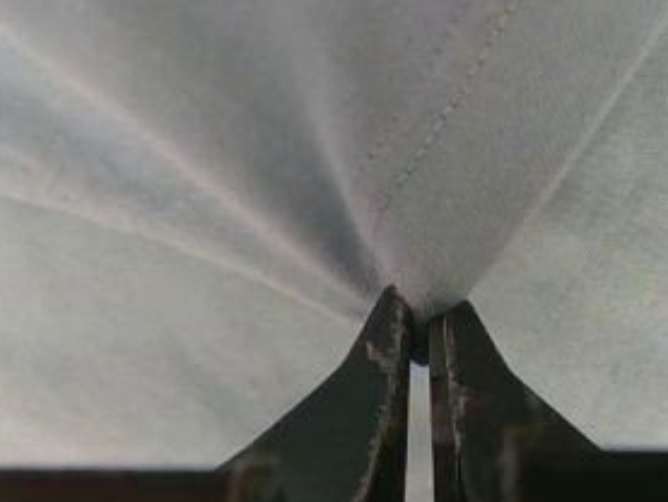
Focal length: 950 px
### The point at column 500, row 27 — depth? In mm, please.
149 mm.

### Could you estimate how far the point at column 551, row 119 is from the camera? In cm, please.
15.3 cm.

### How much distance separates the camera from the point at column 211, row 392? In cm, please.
20.8 cm.

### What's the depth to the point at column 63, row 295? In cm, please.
20.9 cm.

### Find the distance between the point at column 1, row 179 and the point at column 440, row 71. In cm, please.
9.5 cm.

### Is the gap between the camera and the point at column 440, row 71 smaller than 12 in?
Yes.

